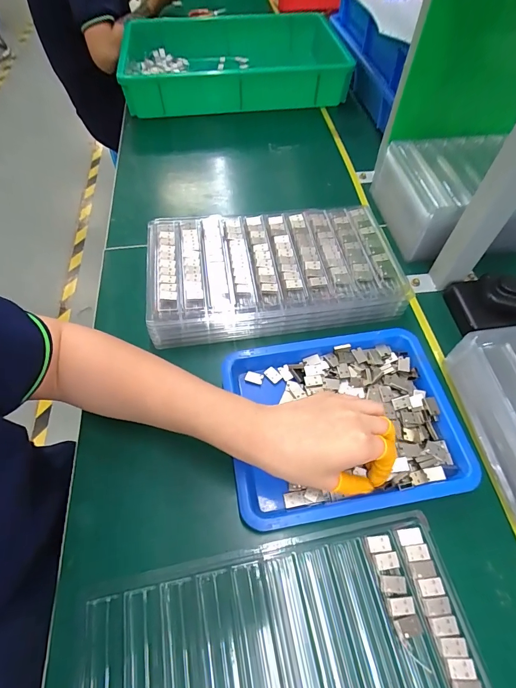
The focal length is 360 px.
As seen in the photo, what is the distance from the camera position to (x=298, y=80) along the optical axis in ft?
2.149

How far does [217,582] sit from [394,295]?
13.13 inches

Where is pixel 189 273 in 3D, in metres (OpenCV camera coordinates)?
(-0.079, -0.082, 0.412)

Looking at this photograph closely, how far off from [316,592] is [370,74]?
31.91 inches

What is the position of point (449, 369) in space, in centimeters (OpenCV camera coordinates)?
(20.7, 2.8, 38.7)

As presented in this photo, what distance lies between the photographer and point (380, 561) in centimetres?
29.5

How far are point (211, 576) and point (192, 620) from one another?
34 millimetres

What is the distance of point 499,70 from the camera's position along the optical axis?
514mm

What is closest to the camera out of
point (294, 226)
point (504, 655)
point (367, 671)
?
point (367, 671)

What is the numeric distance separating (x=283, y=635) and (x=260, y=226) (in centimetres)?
41.9

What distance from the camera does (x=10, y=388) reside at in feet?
0.863

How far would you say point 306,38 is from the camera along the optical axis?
78.9 centimetres

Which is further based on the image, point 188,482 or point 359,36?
point 359,36

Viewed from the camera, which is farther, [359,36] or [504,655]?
[359,36]

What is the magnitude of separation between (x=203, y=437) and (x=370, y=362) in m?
0.199

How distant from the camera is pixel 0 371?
0.820 feet

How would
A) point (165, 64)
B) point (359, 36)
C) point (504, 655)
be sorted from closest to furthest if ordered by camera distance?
point (504, 655) → point (359, 36) → point (165, 64)

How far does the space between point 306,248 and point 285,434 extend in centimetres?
25.2

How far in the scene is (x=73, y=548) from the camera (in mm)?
309

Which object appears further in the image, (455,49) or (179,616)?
(455,49)

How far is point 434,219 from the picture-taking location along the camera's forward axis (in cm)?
43.2

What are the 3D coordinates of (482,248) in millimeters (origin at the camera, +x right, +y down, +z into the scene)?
(252, -107, 399)

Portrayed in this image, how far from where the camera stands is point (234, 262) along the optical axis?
0.423 m
